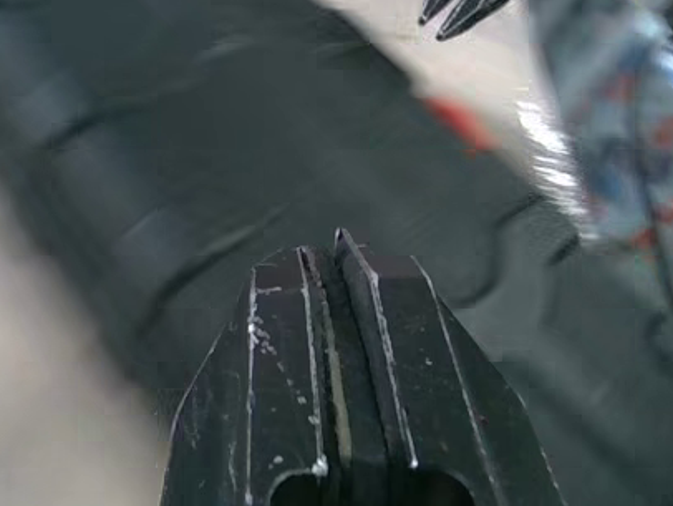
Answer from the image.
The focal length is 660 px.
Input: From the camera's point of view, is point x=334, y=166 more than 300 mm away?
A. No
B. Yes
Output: A.
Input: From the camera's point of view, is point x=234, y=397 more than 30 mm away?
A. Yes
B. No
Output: A.
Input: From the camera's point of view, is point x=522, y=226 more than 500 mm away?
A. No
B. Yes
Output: A.
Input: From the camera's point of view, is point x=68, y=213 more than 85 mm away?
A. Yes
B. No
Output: A.
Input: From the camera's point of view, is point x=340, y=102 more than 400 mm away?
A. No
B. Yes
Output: A.
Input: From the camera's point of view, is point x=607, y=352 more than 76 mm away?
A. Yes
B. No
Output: A.
